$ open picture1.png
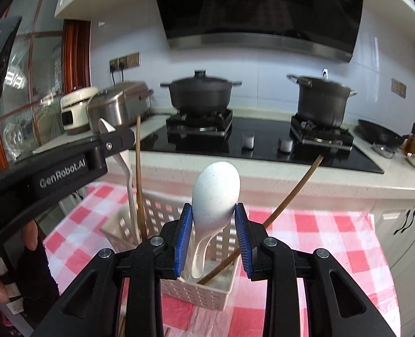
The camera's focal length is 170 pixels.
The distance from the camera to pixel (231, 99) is 853 millimeters.
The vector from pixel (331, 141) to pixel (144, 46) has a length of 1063 millimeters.
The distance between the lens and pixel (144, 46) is 792 millimeters.
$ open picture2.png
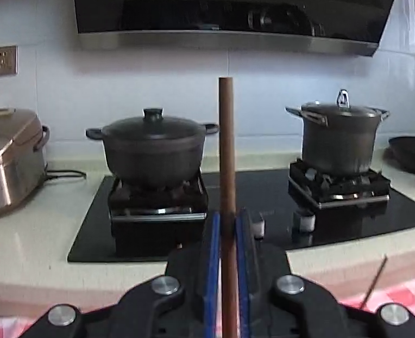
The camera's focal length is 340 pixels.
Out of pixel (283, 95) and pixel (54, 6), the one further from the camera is pixel (283, 95).
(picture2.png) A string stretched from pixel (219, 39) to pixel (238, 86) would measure 188 millimeters.
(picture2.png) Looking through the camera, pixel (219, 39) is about 875 millimeters away.
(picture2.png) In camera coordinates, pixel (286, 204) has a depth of 776 millimeters.
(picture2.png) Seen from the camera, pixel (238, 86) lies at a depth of 1022 millimeters.
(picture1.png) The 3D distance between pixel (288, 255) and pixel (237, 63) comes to 898 millimeters.
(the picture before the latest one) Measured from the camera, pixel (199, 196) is 123 millimeters away.
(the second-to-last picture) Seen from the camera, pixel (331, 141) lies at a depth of 475 millimeters.
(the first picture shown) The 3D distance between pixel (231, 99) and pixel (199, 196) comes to 833 millimeters.
